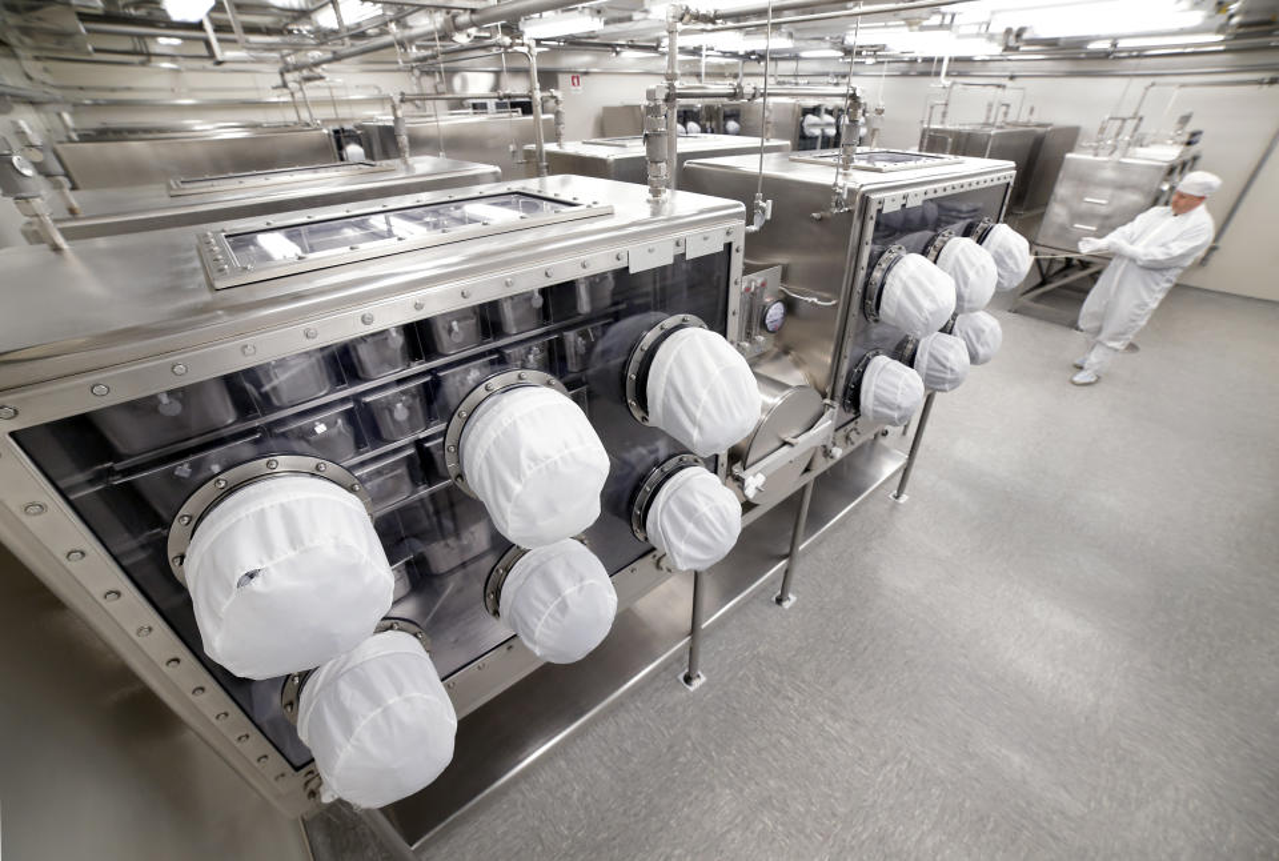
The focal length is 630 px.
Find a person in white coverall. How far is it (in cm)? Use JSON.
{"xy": [1142, 269], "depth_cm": 394.7}
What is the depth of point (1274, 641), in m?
2.343
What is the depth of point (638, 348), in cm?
140.0
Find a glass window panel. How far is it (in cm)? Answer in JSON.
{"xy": [384, 440], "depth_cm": 122.0}
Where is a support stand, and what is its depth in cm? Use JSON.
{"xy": [794, 549], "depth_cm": 239.6}
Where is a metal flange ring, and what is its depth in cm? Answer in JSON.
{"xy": [240, 481], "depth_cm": 104.7}
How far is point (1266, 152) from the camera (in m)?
5.140
